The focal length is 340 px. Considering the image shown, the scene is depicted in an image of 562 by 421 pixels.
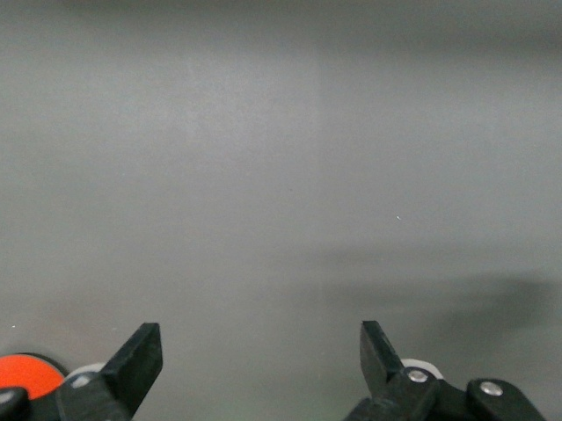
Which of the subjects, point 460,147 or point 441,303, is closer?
point 460,147

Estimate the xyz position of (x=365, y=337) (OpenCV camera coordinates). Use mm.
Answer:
(36, 55, 146)

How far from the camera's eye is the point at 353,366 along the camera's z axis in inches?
24.61

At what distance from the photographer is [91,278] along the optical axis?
0.607 m

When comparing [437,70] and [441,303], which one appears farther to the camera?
[441,303]

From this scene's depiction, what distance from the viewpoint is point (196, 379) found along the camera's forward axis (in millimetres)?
633

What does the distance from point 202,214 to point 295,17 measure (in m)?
0.357

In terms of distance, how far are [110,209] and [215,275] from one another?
214 mm

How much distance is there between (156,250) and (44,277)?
211mm

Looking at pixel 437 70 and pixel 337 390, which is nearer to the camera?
pixel 437 70

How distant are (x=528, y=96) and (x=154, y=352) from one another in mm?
667

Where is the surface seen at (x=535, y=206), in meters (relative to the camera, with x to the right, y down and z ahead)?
(0.440, -0.008, 0.582)

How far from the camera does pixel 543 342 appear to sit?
24.21 inches

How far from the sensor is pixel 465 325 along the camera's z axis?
61.2 cm

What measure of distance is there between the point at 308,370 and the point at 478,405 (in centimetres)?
59.0

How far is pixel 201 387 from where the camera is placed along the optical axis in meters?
0.635

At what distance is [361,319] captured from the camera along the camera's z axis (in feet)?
2.008

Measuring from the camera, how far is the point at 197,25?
54.7cm

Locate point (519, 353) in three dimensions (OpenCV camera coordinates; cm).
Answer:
(44.1, 26.5, 61.9)

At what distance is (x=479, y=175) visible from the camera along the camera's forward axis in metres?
0.576

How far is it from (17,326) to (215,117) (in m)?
0.528
